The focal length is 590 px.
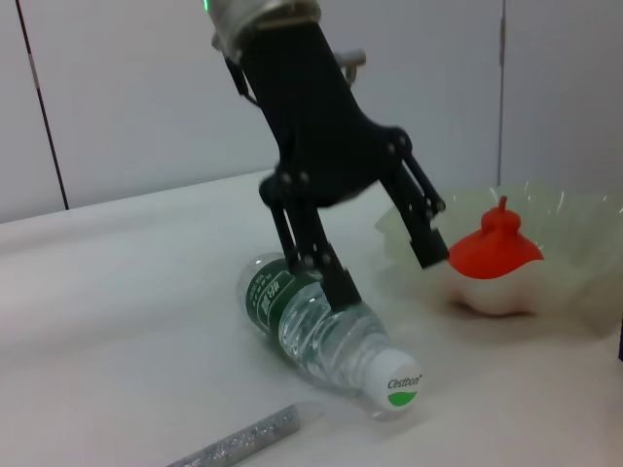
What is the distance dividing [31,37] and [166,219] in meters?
0.305

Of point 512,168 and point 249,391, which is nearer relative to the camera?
point 249,391

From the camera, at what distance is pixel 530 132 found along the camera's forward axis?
608 millimetres

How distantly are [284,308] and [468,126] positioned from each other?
1.277 ft

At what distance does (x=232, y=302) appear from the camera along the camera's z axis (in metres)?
0.517

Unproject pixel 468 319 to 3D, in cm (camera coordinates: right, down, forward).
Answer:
(11.6, 6.6, 45.6)

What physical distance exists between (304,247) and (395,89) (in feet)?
1.701

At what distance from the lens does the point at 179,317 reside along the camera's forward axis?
498mm

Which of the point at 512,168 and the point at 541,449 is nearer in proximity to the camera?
the point at 541,449

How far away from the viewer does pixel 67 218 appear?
795mm

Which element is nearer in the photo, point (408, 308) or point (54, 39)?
point (408, 308)

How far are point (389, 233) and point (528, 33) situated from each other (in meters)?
0.252

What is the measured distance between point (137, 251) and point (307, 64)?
40.8cm

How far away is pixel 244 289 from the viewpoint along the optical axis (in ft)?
1.458

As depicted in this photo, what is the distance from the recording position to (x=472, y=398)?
1.198 feet

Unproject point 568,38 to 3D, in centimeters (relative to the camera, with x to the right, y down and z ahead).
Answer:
(22.8, -18.0, 54.4)

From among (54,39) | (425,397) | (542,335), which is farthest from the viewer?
(54,39)

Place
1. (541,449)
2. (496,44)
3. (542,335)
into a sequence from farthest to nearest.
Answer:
(496,44) > (542,335) > (541,449)

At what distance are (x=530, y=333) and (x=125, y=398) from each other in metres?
0.286

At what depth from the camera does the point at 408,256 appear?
0.493 meters

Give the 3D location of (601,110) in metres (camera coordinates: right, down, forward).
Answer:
(0.253, -0.111, 0.533)

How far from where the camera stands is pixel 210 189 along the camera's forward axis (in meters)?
0.881

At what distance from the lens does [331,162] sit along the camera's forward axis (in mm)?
313
